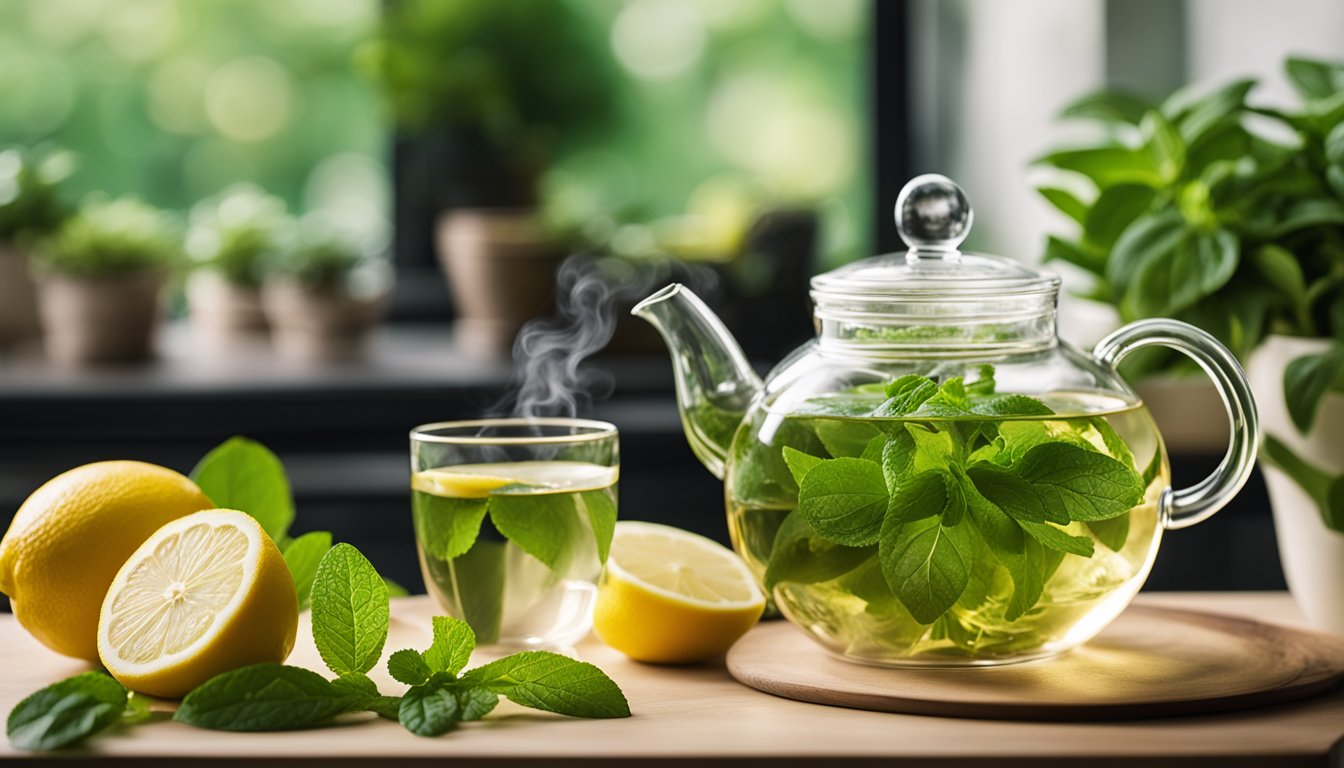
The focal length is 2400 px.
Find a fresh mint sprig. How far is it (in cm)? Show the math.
Pixel: (956, 495)
Opposite edges: (781, 525), (1136, 471)
Apparent size = √((1136 - 781)² + (525 - 471)²) = 359 px
Actual size ≈ 11.6 cm
Depth = focal length · actual size / apparent size = 2400 · 11.6 / 359 = 77.5 cm
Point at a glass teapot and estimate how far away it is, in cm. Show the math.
Pixel: (945, 449)
Opposite edges: (676, 390), (1214, 509)
Apparent size = √((1214 - 676)² + (509 - 390)²) = 551 px
Actual size ≈ 18.7 cm
Depth = focal length · actual size / apparent size = 2400 · 18.7 / 551 = 81.5 cm
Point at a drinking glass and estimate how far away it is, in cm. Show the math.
Pixel: (516, 523)
Opposite edges: (503, 418), (530, 644)
Apparent size = √((530 - 503)² + (644 - 418)²) = 228 px
Actual size ≈ 8.2 cm
Depth = focal length · actual size / apparent size = 2400 · 8.2 / 228 = 86.3 cm
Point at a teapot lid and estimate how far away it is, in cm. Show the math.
Pixel: (933, 254)
Opposite edges: (812, 279), (1057, 276)
Apparent size = √((1057 - 812)² + (279 - 276)²) = 245 px
Actual size ≈ 8.6 cm
Depth = focal length · actual size / apparent size = 2400 · 8.6 / 245 = 84.2 cm
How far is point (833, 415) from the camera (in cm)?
81.5
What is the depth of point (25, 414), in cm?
174.7
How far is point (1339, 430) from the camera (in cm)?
89.5
